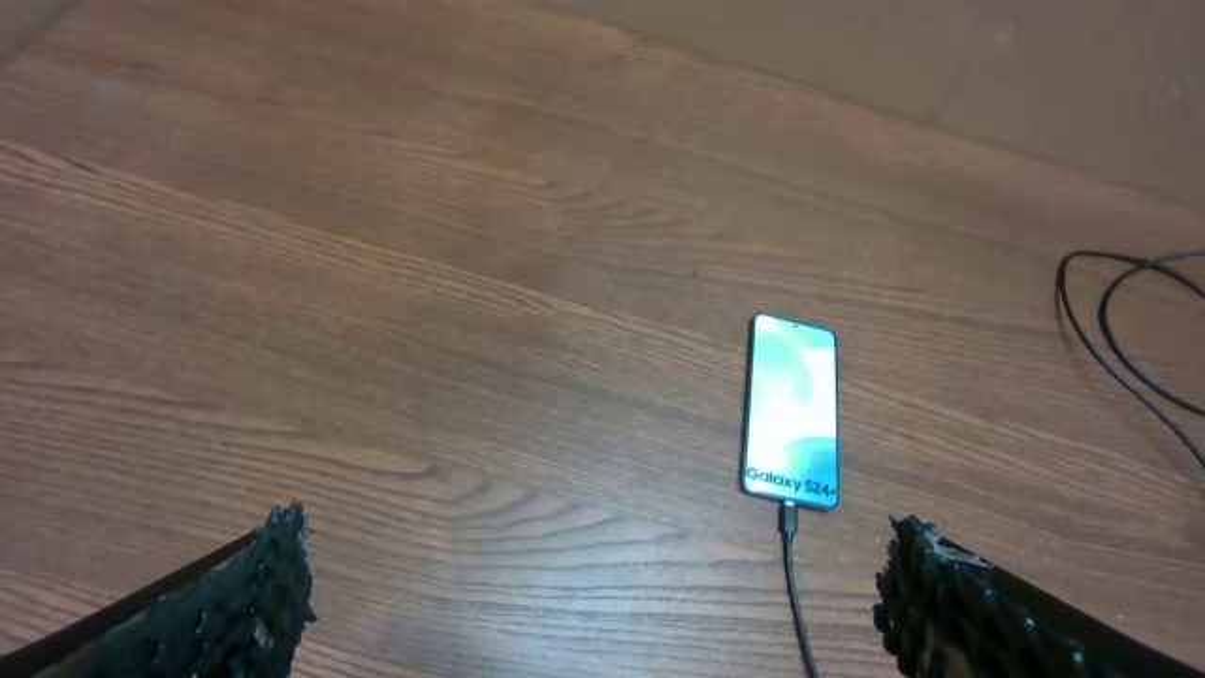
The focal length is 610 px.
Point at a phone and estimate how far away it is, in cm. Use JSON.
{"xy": [793, 441], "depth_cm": 47.3}
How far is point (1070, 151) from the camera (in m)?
0.711
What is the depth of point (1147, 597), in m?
0.472
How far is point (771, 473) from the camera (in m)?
0.458
